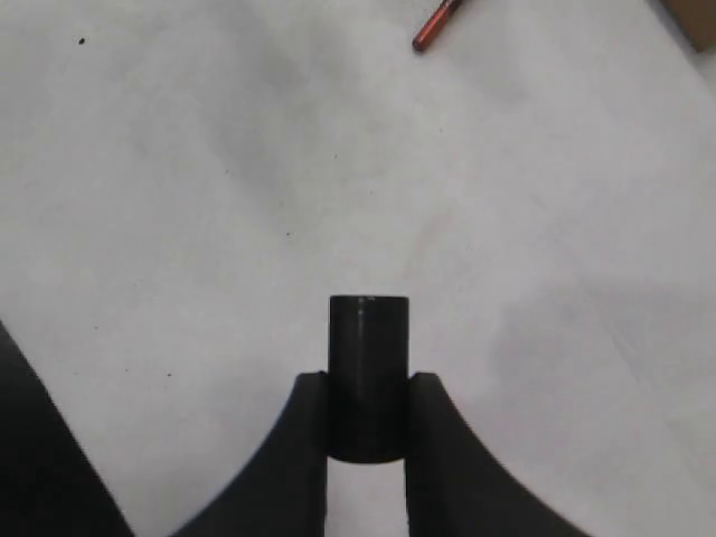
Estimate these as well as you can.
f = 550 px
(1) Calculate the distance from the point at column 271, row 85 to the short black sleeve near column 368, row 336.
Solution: approximately 25.0 centimeters
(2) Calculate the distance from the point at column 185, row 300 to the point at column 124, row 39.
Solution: approximately 15.5 centimeters
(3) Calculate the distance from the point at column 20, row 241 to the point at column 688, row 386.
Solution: approximately 40.3 centimeters
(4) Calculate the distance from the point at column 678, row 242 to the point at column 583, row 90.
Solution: approximately 11.2 centimeters
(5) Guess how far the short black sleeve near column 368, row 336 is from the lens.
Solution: approximately 11.2 centimeters
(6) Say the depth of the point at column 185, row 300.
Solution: approximately 31.7 centimeters
